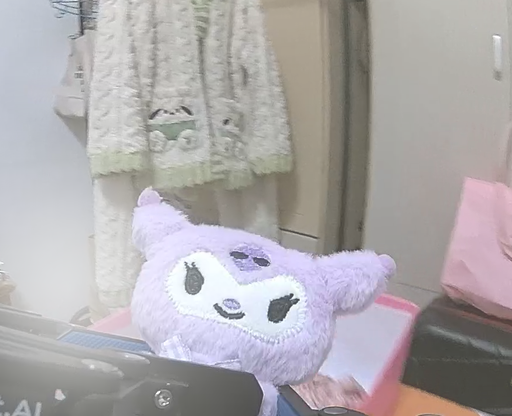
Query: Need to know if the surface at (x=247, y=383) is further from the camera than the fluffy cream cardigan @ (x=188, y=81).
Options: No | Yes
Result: No
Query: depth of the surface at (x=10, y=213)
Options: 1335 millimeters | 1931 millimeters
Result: 1335 millimeters
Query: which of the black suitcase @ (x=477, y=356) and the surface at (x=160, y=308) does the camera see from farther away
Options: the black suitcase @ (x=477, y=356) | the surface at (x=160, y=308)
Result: the black suitcase @ (x=477, y=356)
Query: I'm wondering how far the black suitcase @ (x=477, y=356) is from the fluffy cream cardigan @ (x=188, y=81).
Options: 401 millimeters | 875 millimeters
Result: 875 millimeters
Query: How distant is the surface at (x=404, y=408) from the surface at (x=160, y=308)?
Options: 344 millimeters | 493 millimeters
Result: 344 millimeters
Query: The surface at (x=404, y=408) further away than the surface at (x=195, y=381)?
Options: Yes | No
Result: Yes
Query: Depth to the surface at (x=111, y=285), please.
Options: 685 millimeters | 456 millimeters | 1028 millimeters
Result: 1028 millimeters
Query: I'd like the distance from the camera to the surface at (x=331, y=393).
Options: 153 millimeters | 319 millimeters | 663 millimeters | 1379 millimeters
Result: 319 millimeters
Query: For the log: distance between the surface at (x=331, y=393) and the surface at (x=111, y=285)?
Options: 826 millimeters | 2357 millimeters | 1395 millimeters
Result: 826 millimeters
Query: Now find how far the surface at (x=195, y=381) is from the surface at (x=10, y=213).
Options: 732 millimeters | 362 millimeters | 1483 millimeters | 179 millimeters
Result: 1483 millimeters
